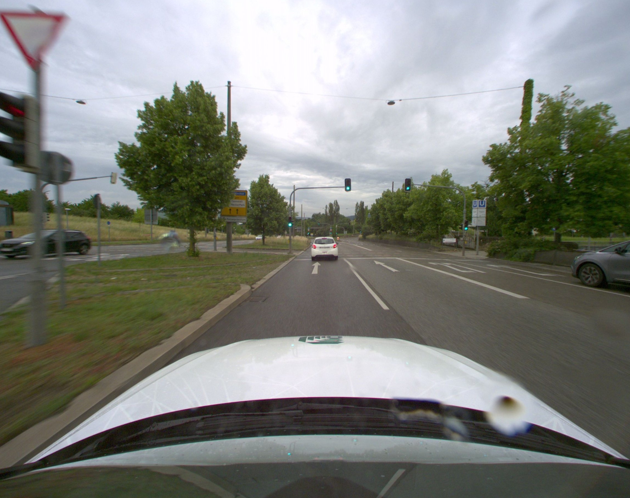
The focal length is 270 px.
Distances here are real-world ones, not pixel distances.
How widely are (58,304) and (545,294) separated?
10792 millimetres

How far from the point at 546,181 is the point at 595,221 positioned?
287cm

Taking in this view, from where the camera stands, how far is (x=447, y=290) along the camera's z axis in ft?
23.4

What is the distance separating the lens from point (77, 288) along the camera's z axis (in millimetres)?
6793

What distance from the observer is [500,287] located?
7241 mm

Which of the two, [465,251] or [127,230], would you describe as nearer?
[465,251]

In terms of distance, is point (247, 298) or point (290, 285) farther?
point (290, 285)

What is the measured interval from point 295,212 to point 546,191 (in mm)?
39807

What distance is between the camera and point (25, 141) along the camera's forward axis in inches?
121

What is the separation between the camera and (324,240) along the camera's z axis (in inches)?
626

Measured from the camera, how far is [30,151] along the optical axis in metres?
3.11

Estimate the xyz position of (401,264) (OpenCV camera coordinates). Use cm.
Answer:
(422, 72, 1305)

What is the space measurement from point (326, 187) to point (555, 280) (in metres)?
16.2

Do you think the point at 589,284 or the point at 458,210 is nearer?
the point at 589,284

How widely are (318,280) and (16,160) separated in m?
7.25

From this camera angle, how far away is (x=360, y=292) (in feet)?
23.1

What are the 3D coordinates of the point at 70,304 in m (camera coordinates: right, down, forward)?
(-4.82, 1.06, 5.37)

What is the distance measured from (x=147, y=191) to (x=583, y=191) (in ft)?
74.7

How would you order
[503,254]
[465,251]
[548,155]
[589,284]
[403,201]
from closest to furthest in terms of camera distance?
[589,284] < [548,155] < [503,254] < [465,251] < [403,201]

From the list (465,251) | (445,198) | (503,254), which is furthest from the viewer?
(445,198)

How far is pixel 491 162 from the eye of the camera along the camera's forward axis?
15.5m

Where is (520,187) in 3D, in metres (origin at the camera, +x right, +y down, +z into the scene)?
(11.62, -3.46, 14.88)

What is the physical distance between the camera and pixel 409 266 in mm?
12032
